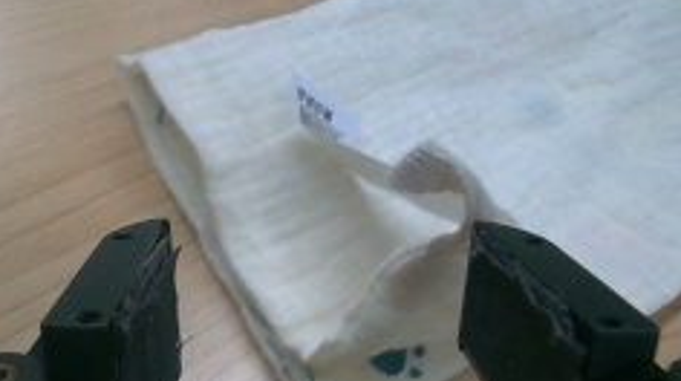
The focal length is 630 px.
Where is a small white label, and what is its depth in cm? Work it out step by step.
Position in the image: (324, 116)
Endpoints: (291, 94), (360, 137)
Size in pixels = sqrt((360 - 291)^2 + (137 - 94)^2) = 81 px
Actual size ≈ 2.5 cm
Depth = focal length * actual size / size in pixels = 630 * 2.5 / 81 = 19.4 cm
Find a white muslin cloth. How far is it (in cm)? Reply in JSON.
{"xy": [618, 90], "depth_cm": 22.5}
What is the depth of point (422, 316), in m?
0.140
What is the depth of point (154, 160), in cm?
18.8
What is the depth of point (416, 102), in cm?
20.6
